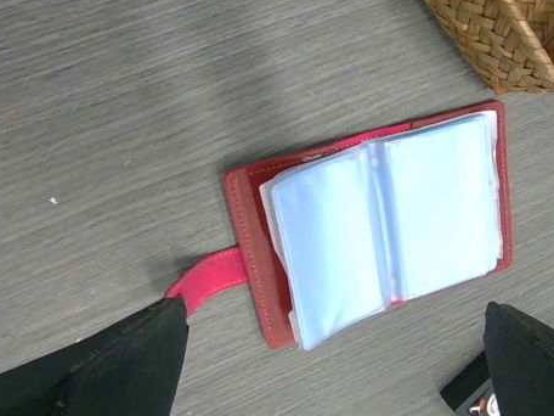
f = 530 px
Euclidean distance to the woven divided tray at (544, 12) from fingertips = 22.2 centimeters
fingertips to the red card holder at (244, 264) along approach axis = 8.5 centimeters
the red card holder at (244, 264) sideways correction = 4.7 centimeters to the left
